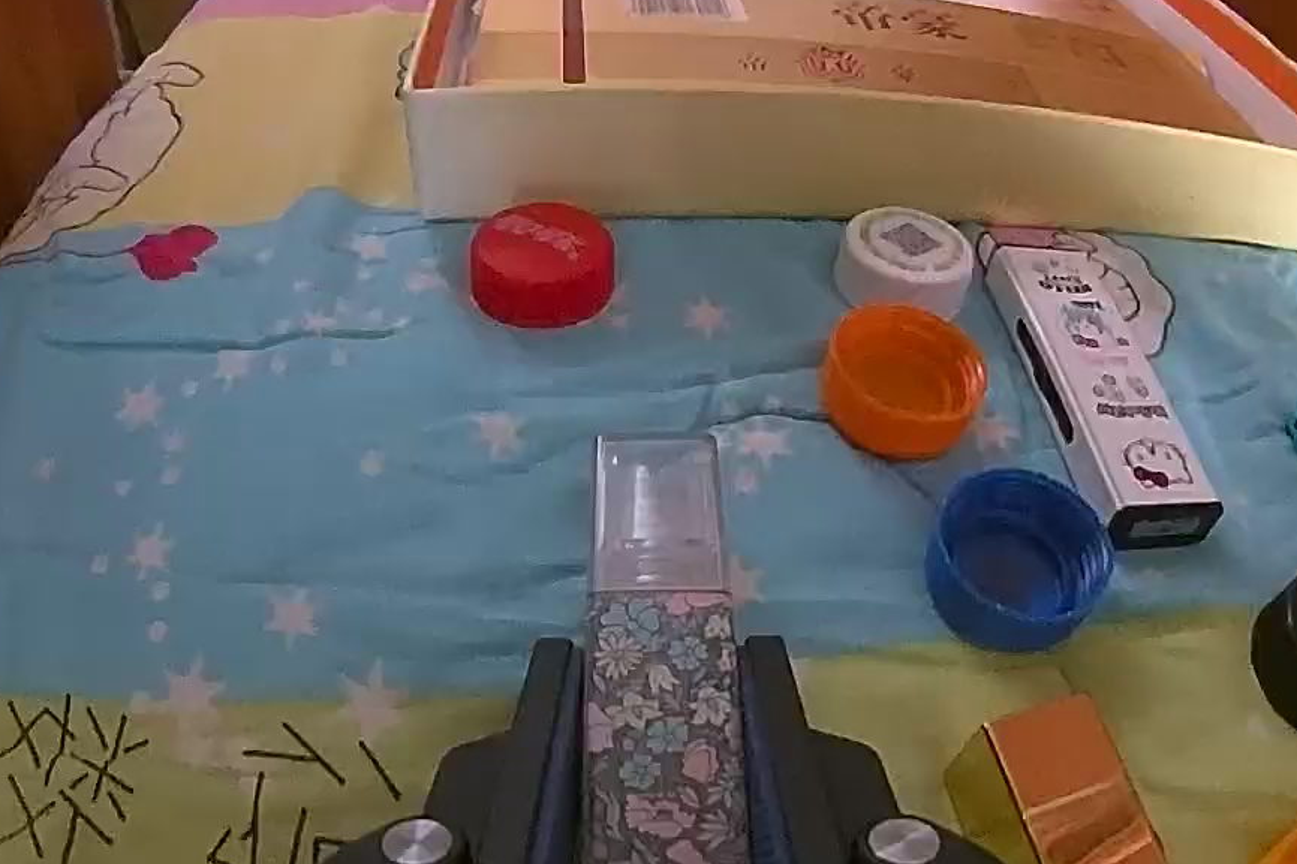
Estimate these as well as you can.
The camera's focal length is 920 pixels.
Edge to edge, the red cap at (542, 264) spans 2.9 centimeters.
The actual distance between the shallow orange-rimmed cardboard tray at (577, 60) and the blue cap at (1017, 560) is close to 19.2 centimeters.
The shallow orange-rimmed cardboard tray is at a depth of 25.6 centimeters.
